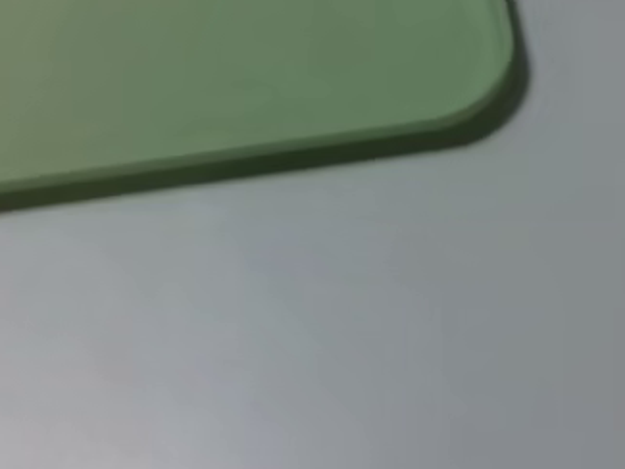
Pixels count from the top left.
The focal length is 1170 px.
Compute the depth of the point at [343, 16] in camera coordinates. about 415 mm
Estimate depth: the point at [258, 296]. about 377 mm
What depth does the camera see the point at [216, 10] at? about 423 mm
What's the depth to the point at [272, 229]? about 387 mm
